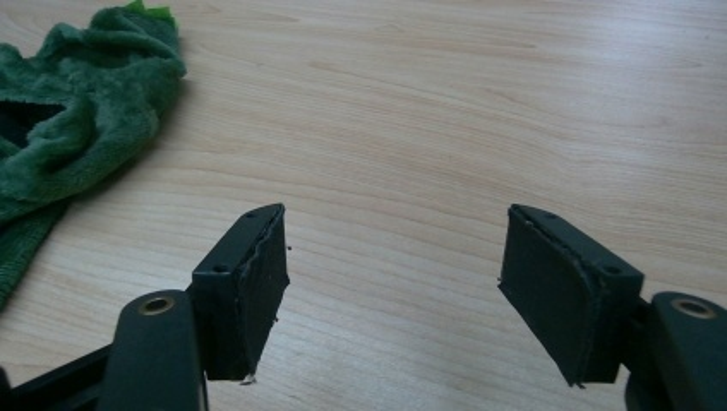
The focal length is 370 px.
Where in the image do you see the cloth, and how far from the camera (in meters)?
[69,110], 0.175 meters

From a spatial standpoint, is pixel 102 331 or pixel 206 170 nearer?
pixel 102 331

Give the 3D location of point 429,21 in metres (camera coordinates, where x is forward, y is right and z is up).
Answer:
(0.278, 0.050, 0.138)

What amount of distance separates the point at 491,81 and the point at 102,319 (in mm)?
236

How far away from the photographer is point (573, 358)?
73mm

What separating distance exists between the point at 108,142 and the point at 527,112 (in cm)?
22.1

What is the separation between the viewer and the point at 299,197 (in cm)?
18.1

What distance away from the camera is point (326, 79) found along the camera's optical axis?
240 millimetres

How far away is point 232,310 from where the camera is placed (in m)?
0.068

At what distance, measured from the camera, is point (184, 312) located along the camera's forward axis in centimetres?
6.3

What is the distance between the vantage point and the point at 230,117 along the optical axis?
22.2cm

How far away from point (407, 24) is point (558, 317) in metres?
0.254

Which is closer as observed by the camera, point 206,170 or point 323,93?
point 206,170

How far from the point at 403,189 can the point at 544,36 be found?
0.171 m

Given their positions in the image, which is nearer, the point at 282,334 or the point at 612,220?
the point at 282,334

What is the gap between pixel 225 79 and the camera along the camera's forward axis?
0.246 meters

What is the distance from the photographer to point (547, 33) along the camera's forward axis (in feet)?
0.852

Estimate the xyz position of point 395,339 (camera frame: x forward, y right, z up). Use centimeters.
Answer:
(13.8, 1.2, -5.0)
